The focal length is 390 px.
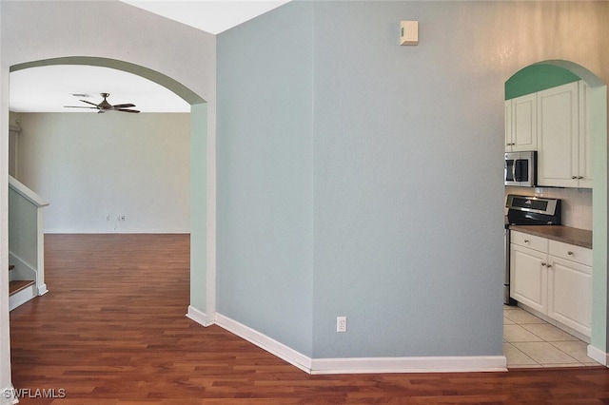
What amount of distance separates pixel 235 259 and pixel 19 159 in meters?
7.90

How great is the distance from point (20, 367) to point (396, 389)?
2616mm

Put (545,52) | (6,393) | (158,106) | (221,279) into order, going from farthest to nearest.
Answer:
1. (158,106)
2. (221,279)
3. (545,52)
4. (6,393)

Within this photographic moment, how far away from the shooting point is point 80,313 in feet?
12.8

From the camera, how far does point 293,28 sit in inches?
111

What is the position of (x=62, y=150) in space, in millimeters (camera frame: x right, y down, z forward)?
(-5366, -1149, 8688)

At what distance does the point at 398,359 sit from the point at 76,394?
2096 mm

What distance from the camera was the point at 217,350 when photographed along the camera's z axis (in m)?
3.08

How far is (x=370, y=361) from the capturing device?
2.72 metres

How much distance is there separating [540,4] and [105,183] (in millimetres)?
8592

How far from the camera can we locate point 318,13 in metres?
2.65

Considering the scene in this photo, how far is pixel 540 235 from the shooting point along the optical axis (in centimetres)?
348

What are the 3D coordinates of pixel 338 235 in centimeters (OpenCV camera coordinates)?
(23, 23, 270)

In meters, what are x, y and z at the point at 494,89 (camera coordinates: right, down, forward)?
(1.31, -0.78, 2.71)

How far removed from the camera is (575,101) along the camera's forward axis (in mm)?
3318

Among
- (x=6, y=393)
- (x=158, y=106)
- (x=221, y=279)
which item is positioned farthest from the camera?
(x=158, y=106)

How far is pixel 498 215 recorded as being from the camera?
2738 mm

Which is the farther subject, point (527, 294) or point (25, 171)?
point (25, 171)

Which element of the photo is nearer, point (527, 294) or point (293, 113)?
point (293, 113)

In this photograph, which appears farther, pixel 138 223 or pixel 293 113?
pixel 138 223

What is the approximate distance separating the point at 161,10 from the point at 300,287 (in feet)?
7.78

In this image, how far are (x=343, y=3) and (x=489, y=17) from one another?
1.02 metres

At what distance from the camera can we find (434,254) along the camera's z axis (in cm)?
272
